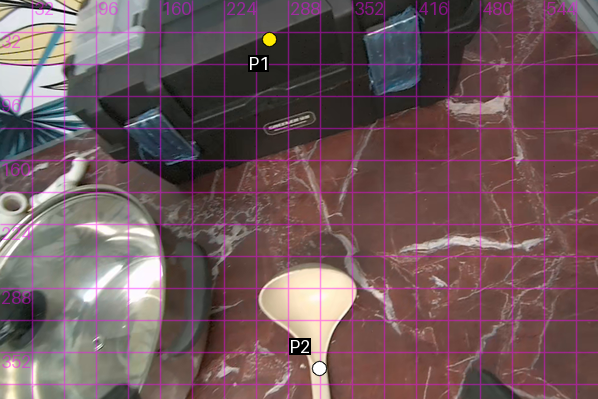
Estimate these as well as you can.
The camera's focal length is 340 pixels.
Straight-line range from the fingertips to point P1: 27 cm.
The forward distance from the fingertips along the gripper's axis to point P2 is 16 cm.
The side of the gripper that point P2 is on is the right.
